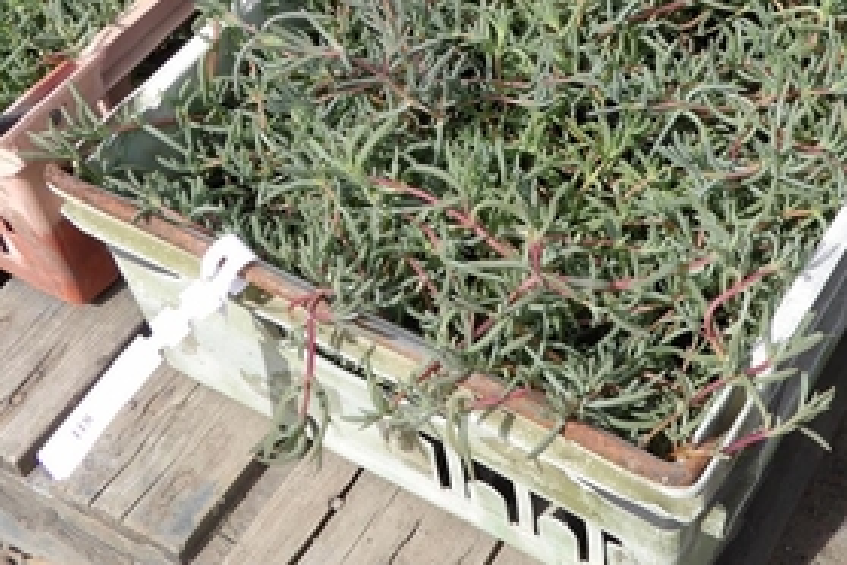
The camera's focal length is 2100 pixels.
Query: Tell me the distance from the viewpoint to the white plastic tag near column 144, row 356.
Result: About 101.5cm.
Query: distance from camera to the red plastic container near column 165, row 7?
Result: About 121.6cm.
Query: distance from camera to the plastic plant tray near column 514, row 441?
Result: About 104.1cm.
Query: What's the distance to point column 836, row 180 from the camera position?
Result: About 110.3cm.
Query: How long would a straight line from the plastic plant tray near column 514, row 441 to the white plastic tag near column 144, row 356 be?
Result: About 18.6cm.
